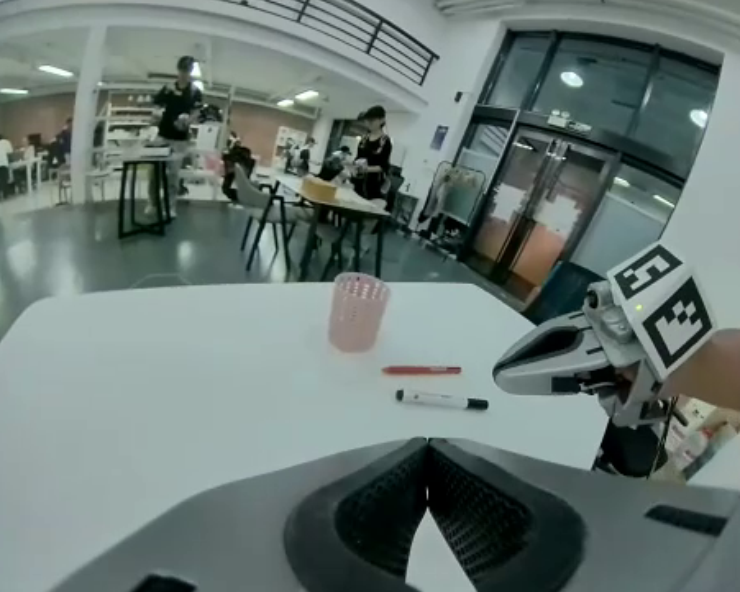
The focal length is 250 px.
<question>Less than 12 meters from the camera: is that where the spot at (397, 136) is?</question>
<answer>yes</answer>
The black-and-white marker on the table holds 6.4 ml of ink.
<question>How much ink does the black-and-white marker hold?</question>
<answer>The black-and-white marker holds 6.4 ml of ink.</answer>
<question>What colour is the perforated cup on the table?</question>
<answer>Pink</answer>
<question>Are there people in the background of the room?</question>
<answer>Yes, there are.</answer>
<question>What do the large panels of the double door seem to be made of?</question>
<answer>They seem to be made of glass.</answer>
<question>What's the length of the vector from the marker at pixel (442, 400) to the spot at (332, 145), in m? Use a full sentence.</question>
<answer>The straight-line distance between the marker at pixel (442, 400) and the spot at (332, 145) is 6.36 meters.</answer>
